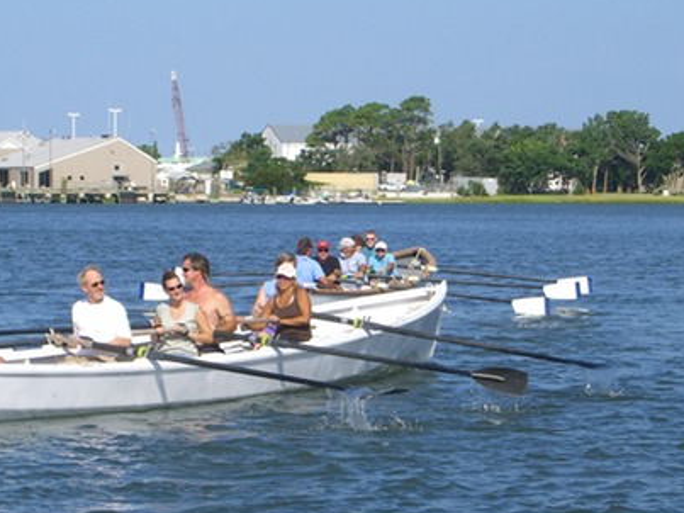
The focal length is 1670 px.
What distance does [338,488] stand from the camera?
16938 millimetres

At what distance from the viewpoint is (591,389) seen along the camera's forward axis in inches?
971

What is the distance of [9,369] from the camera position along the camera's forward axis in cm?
1912

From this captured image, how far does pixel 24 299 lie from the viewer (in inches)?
1647

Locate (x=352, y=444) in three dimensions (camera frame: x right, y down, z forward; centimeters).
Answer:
(12, 221, 1967)

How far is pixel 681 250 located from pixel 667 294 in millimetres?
30078

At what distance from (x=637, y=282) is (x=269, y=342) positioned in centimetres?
3108

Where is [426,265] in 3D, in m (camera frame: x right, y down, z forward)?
(1.76, 0.19, 34.64)

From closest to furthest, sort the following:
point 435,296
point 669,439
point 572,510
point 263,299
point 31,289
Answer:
1. point 572,510
2. point 669,439
3. point 263,299
4. point 435,296
5. point 31,289

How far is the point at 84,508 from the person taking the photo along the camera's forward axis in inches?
624

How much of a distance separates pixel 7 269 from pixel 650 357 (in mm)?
30737

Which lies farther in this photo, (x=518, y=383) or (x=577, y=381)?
(x=577, y=381)

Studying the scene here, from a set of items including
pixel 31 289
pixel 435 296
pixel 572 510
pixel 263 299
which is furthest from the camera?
pixel 31 289

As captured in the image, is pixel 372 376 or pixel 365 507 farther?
pixel 372 376

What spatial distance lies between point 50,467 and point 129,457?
3.37ft

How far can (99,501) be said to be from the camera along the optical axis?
16.1 m

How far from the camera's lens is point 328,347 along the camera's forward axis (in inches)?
896

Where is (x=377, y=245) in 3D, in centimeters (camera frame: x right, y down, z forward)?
(69, -21, 3228)

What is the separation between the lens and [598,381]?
81.9ft

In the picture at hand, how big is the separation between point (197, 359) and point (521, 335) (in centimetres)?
1429

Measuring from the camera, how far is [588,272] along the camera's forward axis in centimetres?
5803

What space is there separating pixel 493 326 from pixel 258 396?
46.4ft

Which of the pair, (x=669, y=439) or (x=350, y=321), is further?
(x=350, y=321)
